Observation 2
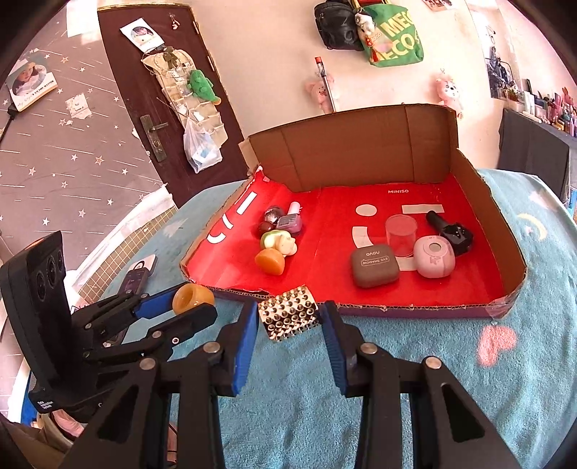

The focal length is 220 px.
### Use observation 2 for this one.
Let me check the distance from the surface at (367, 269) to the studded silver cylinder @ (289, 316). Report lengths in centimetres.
12.9 cm.

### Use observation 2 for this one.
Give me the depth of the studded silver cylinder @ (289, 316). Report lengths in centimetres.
10.9 cm.

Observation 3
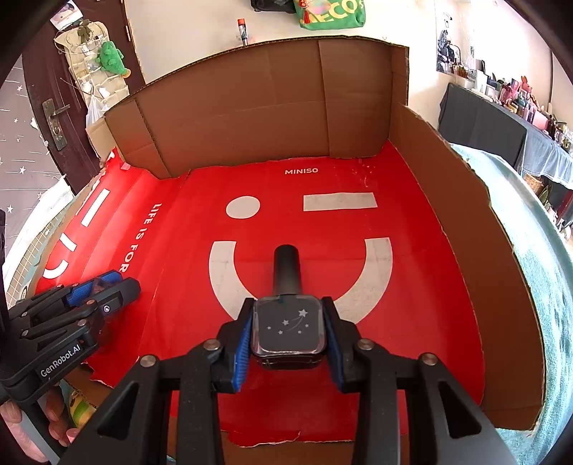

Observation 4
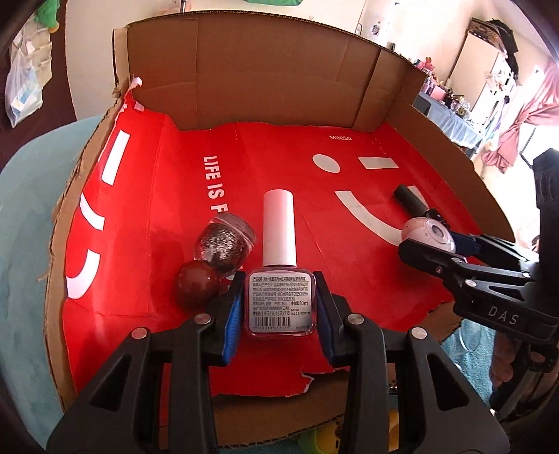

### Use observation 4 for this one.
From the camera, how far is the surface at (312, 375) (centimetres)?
8.7 cm.

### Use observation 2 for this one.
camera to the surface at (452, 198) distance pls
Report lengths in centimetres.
25.7 cm.

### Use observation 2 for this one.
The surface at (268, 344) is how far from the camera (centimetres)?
20.7 cm.

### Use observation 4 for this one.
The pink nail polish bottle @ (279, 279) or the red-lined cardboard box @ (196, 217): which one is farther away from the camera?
The red-lined cardboard box.

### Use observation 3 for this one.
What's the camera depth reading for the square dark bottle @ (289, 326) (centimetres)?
9.5 cm.

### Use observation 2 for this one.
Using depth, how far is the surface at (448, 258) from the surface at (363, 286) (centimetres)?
9.3 cm.

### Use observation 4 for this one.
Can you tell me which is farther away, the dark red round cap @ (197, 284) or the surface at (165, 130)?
The surface at (165, 130).

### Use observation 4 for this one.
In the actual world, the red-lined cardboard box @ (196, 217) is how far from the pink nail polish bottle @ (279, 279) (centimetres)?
8.7 cm.

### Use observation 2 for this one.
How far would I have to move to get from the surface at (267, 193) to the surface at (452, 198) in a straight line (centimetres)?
31.9 cm.

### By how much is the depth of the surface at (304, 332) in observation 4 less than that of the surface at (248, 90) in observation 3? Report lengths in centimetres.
8.6 cm.

